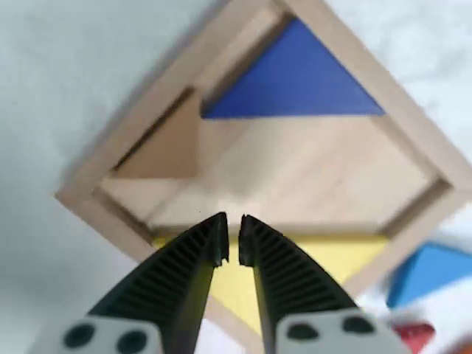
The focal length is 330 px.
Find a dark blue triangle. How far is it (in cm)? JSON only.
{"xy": [294, 77], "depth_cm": 12.1}
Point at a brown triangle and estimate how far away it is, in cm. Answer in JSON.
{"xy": [166, 148], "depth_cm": 12.6}
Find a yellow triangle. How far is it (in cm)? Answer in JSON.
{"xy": [347, 255], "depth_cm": 13.9}
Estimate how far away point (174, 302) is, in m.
0.085
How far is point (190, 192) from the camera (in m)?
0.134
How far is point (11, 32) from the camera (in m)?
0.114
